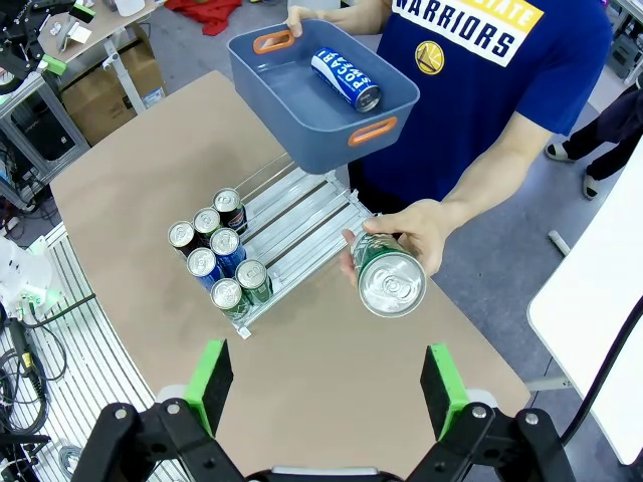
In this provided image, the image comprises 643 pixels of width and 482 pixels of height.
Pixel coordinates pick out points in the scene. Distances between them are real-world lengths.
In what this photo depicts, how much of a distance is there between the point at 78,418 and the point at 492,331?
1694 millimetres

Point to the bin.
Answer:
(301, 115)

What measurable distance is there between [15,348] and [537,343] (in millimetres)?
2115

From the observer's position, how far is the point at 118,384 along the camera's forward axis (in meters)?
0.756

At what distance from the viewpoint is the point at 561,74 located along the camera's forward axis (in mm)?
426

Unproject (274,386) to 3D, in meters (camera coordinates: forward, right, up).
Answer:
(0.658, -0.086, -0.255)

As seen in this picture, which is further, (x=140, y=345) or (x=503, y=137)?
(x=140, y=345)

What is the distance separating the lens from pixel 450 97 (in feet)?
1.912

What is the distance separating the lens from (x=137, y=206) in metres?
0.789

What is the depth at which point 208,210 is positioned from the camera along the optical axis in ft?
2.136

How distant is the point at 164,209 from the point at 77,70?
1.670m

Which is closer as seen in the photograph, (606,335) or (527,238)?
(606,335)

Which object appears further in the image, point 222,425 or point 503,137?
point 222,425

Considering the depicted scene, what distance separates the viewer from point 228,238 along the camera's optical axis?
0.614m

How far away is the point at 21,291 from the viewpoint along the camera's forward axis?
2.404ft

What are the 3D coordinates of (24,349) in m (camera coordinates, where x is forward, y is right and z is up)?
(0.722, -0.799, -0.268)

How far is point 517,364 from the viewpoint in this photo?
153.9 cm

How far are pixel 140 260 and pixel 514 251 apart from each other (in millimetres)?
1747
